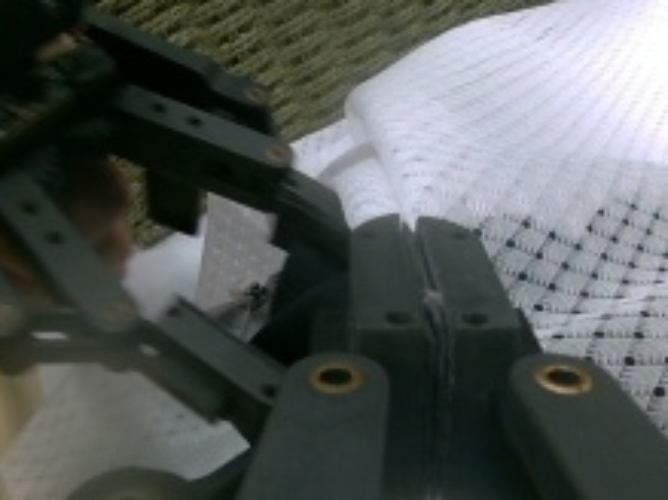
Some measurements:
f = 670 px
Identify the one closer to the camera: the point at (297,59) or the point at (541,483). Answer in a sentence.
I'd say the point at (541,483).
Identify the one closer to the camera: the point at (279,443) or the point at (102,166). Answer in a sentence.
I'd say the point at (279,443).
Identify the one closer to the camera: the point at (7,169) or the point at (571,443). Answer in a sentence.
I'd say the point at (571,443).
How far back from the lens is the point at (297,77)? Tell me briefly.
Approximately 12.4 inches.
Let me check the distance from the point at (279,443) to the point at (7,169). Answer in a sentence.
The distance is about 4.9 inches.
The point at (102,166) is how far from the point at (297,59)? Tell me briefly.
Approximately 5.4 inches.
